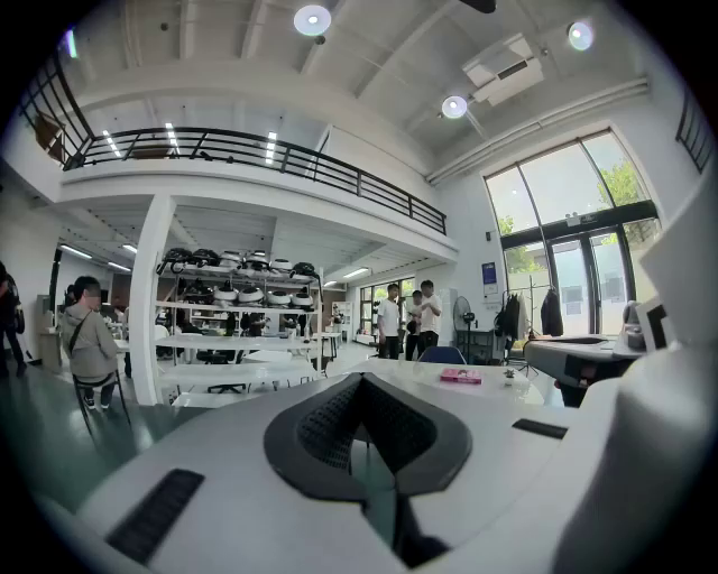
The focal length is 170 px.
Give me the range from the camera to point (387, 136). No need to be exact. Roughly 12 feet from the viewpoint.
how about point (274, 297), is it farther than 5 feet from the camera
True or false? true
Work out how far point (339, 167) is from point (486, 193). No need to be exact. roughly 12 feet
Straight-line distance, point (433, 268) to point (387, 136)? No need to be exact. Best guess: 13 feet.
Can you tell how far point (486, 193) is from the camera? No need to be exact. Its depth is about 11 feet.
